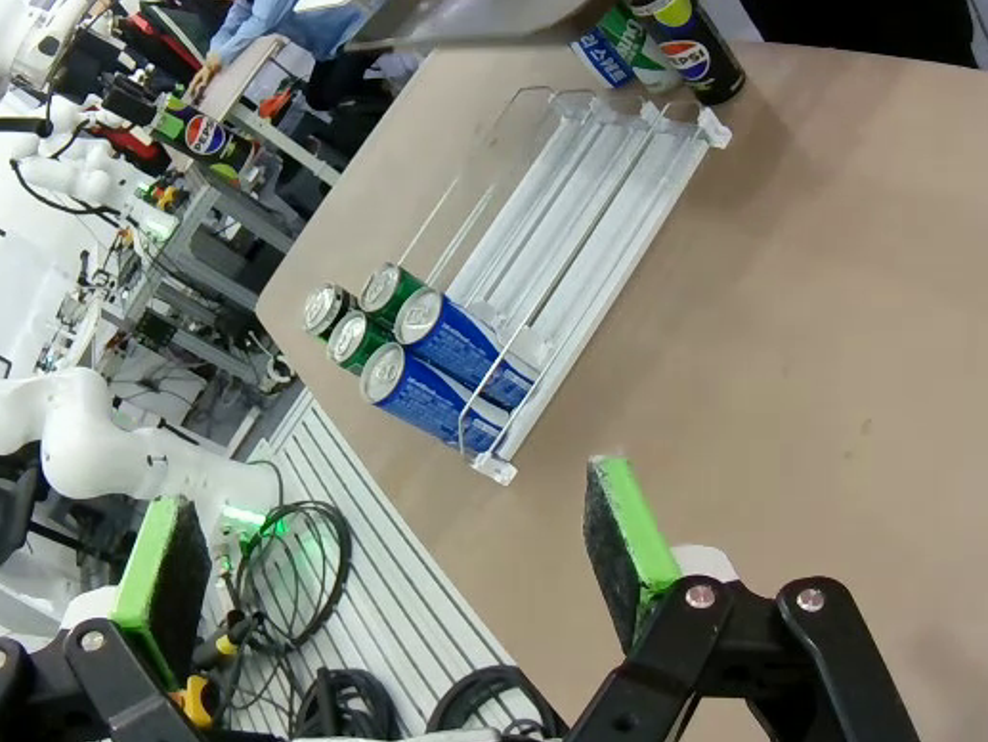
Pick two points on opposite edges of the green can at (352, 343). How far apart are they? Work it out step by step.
Physical size ≈ 5.1 cm
Endpoints: (335, 362), (375, 321)
Size in pixels = sqrt((375 - 335)^2 + (362 - 321)^2) = 57 px
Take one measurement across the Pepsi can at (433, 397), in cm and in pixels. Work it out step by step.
Physical size ≈ 4.6 cm
Endpoints: (417, 424), (446, 377)
Size in pixels = sqrt((446 - 417)^2 + (424 - 377)^2) = 55 px
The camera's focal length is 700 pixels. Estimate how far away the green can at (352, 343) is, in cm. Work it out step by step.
Distance from the camera = focal length * physical size / size in pixels = 700 * 5.1 / 57 = 62.6 cm
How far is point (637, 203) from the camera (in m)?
0.630
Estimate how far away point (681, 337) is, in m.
0.533
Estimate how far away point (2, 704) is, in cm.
7.0
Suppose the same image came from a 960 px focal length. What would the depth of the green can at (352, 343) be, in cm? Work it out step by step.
Distance from the camera = focal length * physical size / size in pixels = 960 * 5.1 / 57 = 85.9 cm
